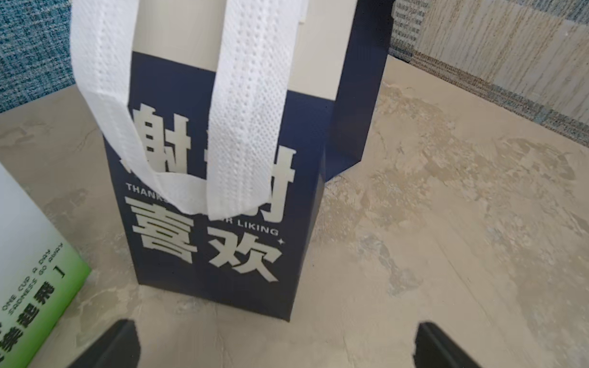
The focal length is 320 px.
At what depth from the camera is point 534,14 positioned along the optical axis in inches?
17.42

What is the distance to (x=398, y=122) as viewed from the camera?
1.362 ft

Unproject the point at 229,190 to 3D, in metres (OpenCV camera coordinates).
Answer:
(-0.027, 0.002, 0.128)

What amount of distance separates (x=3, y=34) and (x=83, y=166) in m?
0.20

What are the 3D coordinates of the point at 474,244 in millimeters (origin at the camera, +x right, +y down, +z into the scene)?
(165, 51, 311)

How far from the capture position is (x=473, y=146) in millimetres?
397

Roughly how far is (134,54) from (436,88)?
449mm

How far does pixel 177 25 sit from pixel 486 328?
0.29 meters

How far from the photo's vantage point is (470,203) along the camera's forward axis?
34.1 centimetres

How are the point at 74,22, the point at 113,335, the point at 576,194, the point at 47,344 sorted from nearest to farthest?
the point at 113,335 < the point at 74,22 < the point at 47,344 < the point at 576,194

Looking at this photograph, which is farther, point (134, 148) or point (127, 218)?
point (127, 218)

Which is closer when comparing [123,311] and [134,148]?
[134,148]

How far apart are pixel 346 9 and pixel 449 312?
243mm

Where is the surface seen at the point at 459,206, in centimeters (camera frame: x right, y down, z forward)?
(16.6, 2.0, 33.7)

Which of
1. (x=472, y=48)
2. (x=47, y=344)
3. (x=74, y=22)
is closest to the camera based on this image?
(x=74, y=22)

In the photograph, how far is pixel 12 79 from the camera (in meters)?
0.39

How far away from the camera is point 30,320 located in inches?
8.31

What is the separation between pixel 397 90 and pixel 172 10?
1.303ft

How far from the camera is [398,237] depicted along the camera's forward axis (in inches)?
12.16

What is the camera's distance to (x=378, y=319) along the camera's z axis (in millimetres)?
261

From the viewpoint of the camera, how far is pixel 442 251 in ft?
0.99

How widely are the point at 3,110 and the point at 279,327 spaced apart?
1.468ft

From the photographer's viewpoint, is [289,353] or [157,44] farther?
[289,353]
